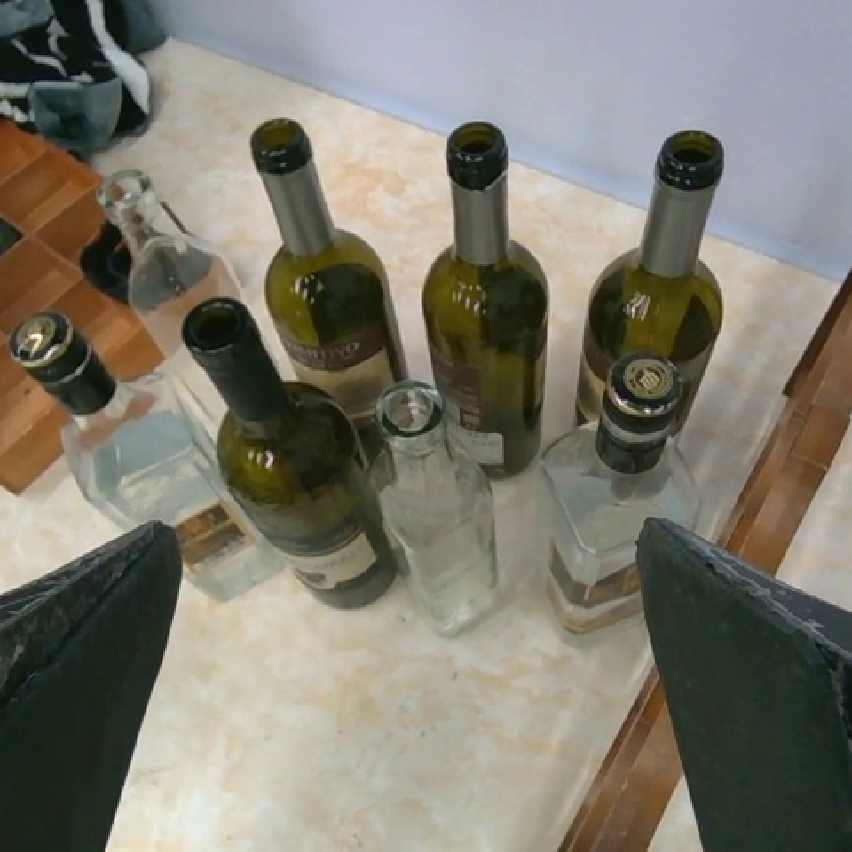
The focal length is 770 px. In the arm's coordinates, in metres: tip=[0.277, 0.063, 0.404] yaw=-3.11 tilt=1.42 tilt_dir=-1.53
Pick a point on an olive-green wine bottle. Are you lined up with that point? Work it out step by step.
Olive-green wine bottle: at (487, 284)
Spot straight below the gripper: (466, 786)
Gap right in the picture ~ 0.023 m
Gap up in the picture ~ 0.222 m
Picture right, in the arm's axes = (cos(yaw), sin(yaw)) = (cos(-3.11), sin(-3.11)) = (-1.000, -0.032)
Picture up, in the arm's axes = (-sin(yaw), cos(yaw)) = (0.032, -1.000)
Move = gap right * picture right + gap up * picture up = 0.023 * (-1.000, -0.032) + 0.222 * (0.032, -1.000) = (-0.016, -0.223) m
New position = tip + move = (0.277, 0.063) + (-0.016, -0.223) = (0.261, -0.160) m
Length of the move = sqrt((-0.016)**2 + (-0.223)**2) = 0.224 m
Lined up (within 0.02 m)? 0.224 >= 0.02, so no
